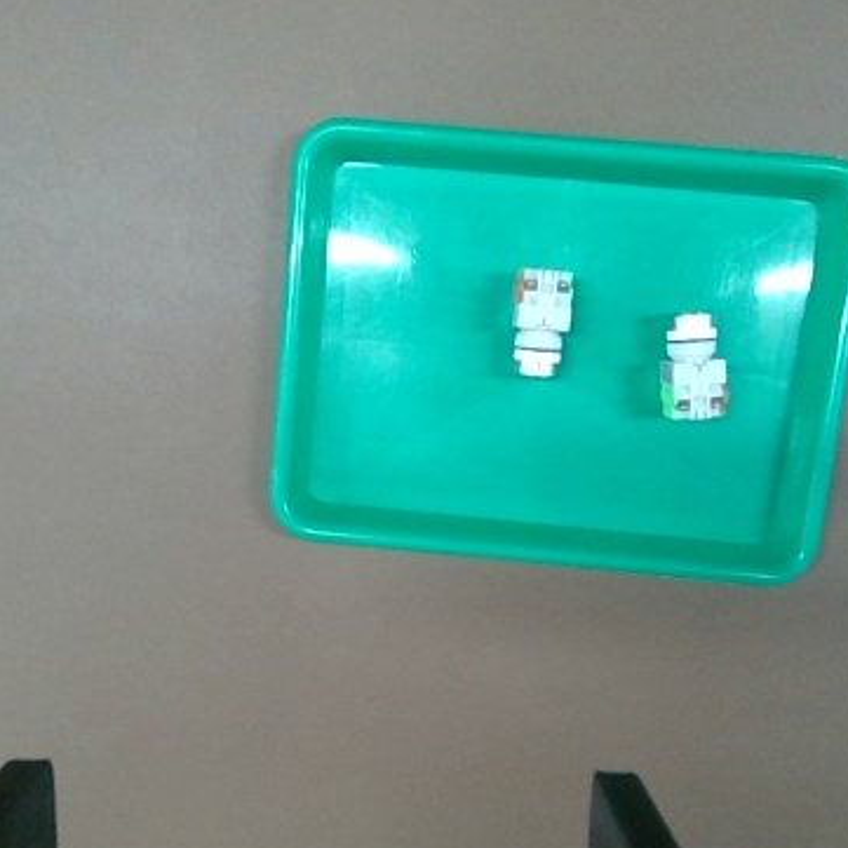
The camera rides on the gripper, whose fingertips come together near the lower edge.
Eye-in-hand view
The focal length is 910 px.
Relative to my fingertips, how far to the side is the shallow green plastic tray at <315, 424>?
0.032 m to the left

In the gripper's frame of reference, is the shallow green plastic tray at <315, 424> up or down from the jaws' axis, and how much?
0.061 m up

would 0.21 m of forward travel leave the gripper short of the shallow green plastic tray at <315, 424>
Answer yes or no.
Yes

